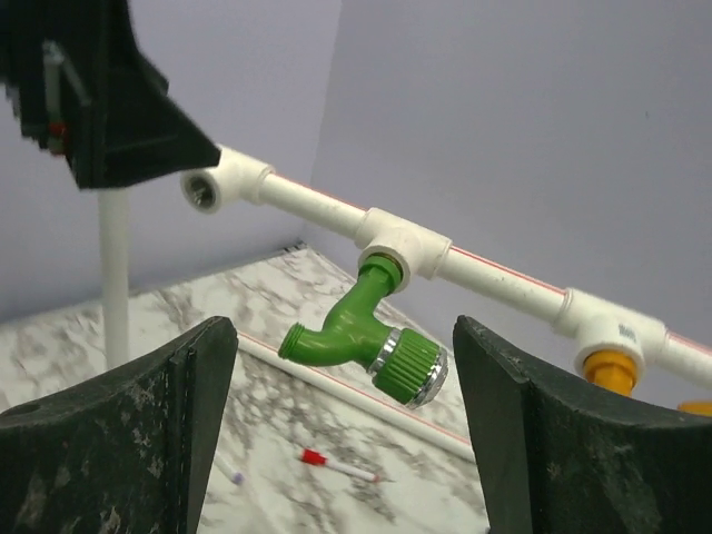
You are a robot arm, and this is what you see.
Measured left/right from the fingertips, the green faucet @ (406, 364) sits 3.0 centimeters to the right.
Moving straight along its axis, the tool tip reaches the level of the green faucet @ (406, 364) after 2.5 centimeters.
